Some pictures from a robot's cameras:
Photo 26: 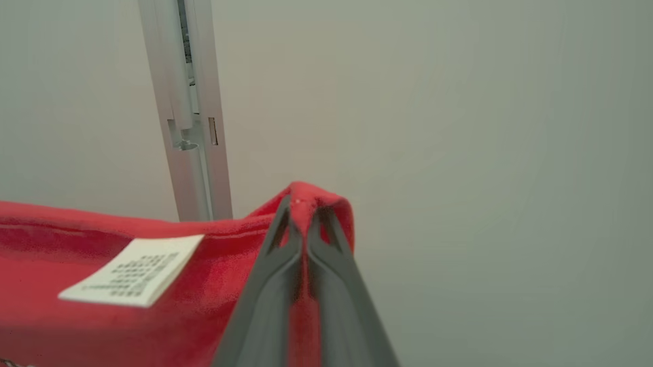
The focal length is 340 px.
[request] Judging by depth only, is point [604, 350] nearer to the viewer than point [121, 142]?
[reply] Nope.
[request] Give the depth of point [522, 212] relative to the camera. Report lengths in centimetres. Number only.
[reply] 44.0
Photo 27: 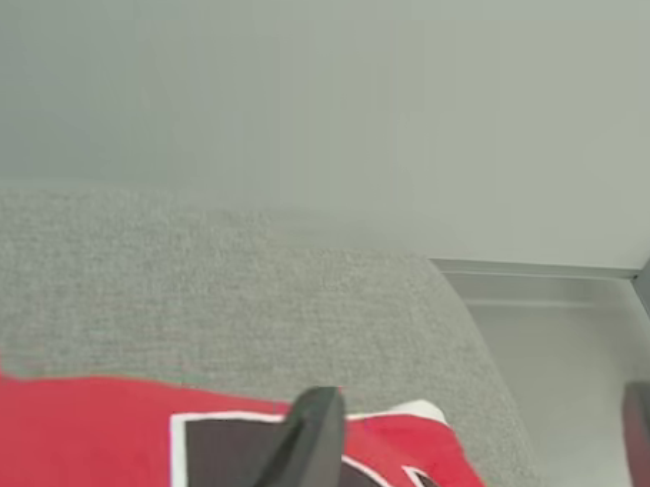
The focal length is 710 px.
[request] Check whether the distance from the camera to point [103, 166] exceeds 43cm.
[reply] Yep.
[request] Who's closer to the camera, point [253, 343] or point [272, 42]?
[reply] point [253, 343]
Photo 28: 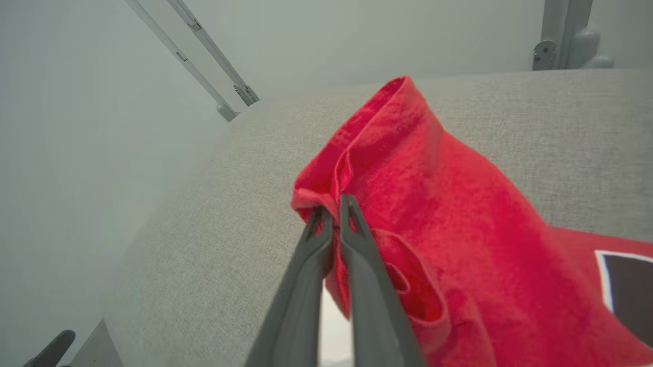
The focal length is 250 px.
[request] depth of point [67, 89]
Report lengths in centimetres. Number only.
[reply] 66.2
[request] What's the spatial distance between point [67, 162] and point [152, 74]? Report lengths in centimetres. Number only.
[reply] 37.3
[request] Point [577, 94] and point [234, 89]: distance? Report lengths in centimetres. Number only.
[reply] 111.7
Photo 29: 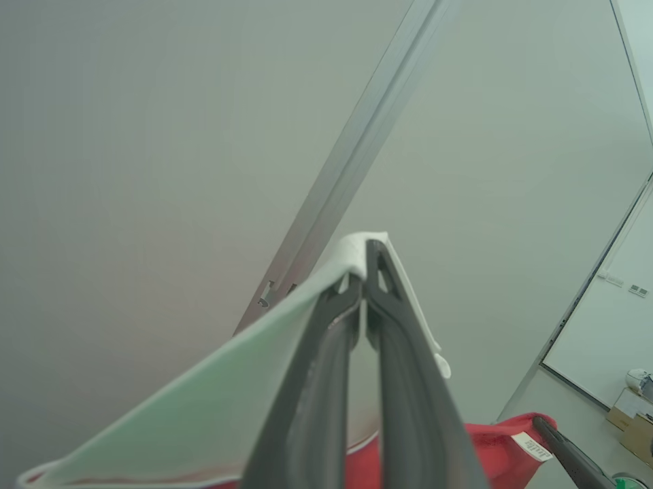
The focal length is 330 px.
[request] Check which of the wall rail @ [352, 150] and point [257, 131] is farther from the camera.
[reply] wall rail @ [352, 150]
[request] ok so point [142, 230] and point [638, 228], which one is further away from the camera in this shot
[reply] point [638, 228]
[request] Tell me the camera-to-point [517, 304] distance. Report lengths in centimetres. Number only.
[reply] 85.5
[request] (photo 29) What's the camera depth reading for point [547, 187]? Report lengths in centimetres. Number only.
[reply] 70.1
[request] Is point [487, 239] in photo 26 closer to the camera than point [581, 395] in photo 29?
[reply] Yep.
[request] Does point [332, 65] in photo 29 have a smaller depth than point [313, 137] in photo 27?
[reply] Yep.
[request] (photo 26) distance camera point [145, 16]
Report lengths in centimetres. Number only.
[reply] 35.4
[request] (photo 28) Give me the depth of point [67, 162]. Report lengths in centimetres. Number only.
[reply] 67.5
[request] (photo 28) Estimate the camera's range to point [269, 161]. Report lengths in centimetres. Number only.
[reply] 36.3
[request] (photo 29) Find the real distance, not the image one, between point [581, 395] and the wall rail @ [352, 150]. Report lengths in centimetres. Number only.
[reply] 347.9
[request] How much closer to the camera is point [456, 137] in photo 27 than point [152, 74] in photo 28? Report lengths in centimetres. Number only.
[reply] 13.8
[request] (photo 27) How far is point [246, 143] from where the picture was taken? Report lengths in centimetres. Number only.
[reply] 66.5
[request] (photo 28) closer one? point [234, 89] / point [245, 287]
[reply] point [245, 287]
